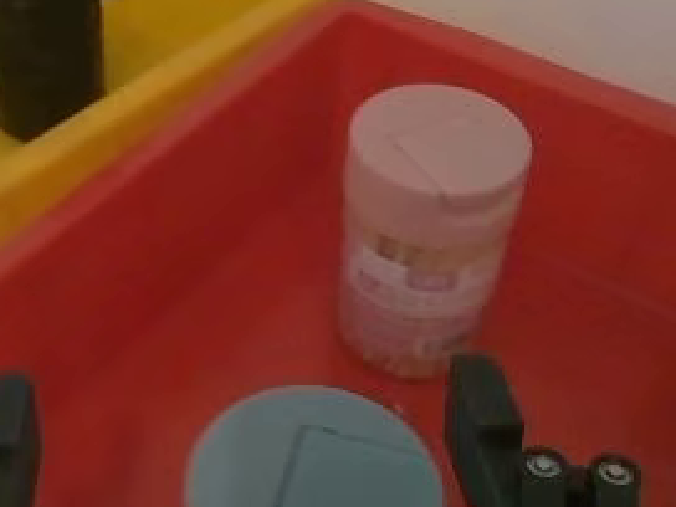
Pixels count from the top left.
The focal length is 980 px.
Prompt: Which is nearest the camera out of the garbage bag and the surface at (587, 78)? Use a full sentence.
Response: I don't see the garbage bag anywhere in the frame.

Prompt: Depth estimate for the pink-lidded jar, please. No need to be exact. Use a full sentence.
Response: The pink-lidded jar lies at roughly 27 centimeters from the camera.

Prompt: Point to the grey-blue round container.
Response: (319, 488)

